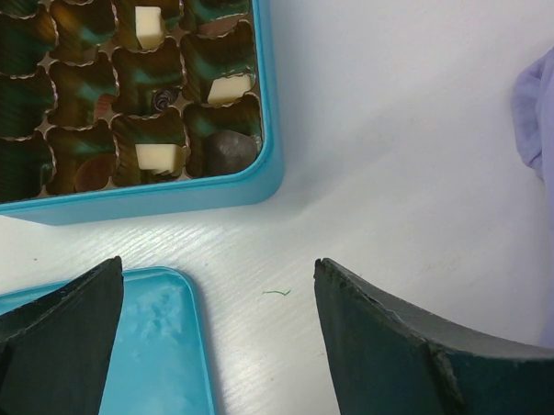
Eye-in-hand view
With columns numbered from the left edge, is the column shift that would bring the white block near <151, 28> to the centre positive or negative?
Positive

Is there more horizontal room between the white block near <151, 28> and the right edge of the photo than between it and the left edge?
Yes

